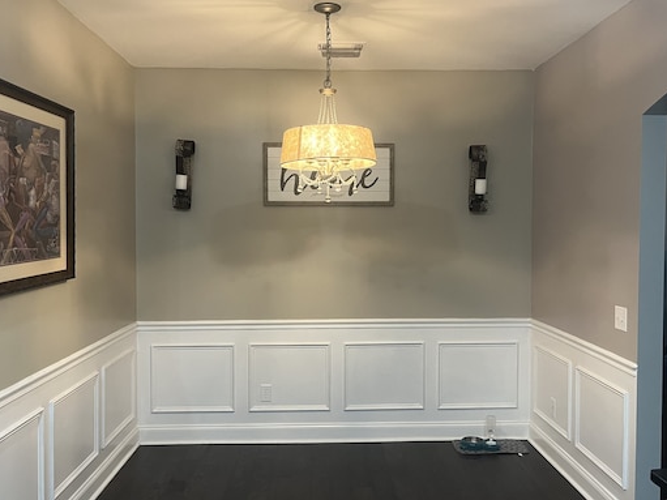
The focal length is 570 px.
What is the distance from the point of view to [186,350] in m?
4.07

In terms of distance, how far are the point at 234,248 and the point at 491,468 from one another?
7.44ft

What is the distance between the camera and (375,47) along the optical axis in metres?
3.54

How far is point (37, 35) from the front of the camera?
2623mm

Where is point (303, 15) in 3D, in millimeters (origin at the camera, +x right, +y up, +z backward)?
(-159, 1246, -3011)

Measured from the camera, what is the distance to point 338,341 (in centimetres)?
410

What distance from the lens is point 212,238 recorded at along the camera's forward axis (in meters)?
4.04

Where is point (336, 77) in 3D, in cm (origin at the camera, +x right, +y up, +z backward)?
(2, 123, -404)

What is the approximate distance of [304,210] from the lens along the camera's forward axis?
4.07 m

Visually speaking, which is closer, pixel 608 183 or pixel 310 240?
pixel 608 183

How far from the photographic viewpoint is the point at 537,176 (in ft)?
13.2

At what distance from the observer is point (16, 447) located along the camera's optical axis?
95.6 inches

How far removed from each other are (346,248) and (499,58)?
5.42ft

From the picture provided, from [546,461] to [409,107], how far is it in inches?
102

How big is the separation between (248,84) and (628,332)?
2881 mm

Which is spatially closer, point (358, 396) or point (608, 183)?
point (608, 183)

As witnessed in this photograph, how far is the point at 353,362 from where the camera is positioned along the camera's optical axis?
411 cm

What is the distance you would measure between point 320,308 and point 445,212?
1145 mm

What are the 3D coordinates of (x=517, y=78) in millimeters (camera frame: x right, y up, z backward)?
(1325, 1231, -4070)

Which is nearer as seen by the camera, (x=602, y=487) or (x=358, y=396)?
(x=602, y=487)

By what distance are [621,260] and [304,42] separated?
2.18 meters
